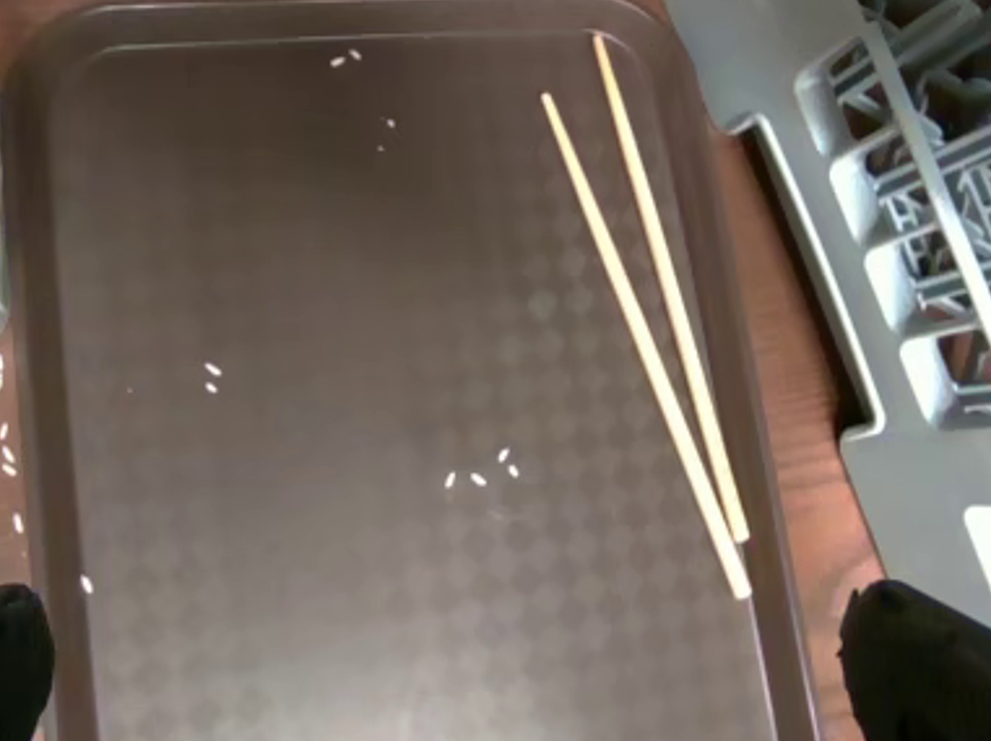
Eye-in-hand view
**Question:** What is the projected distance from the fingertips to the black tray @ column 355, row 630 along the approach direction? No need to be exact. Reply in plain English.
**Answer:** About 17 centimetres.

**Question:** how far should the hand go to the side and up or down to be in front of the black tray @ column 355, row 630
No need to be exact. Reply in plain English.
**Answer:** You'd go 4 centimetres to the left and 18 centimetres down.

